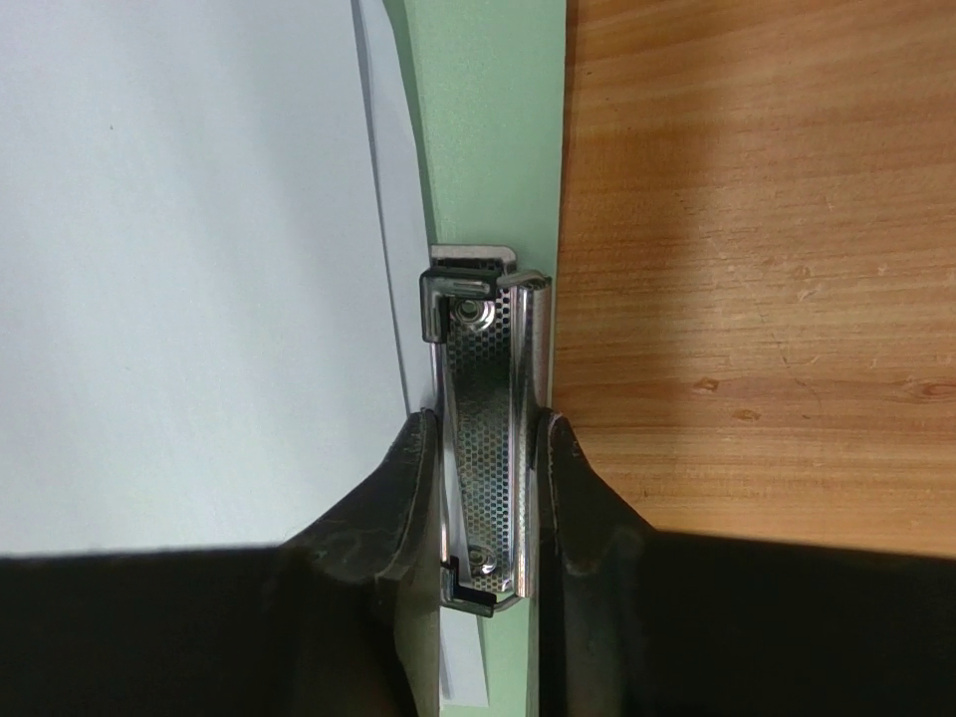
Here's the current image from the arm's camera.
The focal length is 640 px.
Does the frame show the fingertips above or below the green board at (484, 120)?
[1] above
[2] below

[2] below

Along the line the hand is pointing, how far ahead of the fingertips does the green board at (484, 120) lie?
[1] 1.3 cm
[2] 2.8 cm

[2] 2.8 cm

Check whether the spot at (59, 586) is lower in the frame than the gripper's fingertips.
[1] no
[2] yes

[2] yes

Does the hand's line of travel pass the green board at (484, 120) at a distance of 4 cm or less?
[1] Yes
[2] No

[2] No

